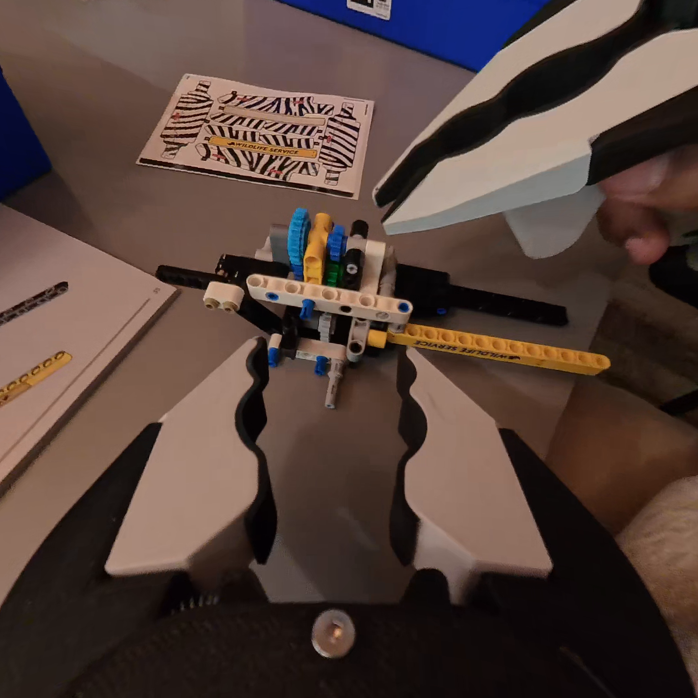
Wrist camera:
If I'm looking through this camera, how far away is the blue bin @ (400,2)? 32.4cm
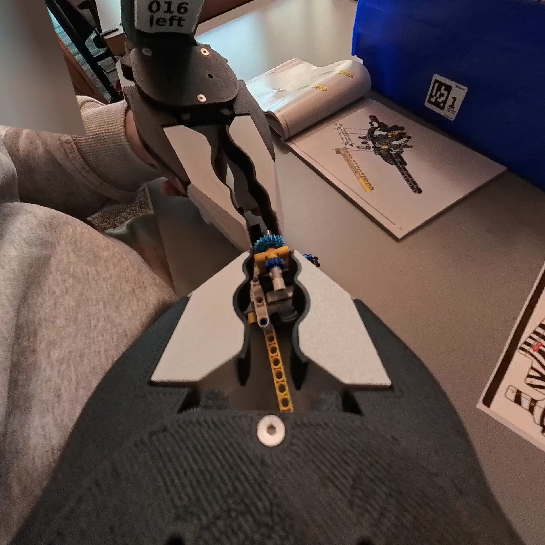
If I'm looking through this camera, how far away is the open instruction booklet @ (383,165)? 24.2cm
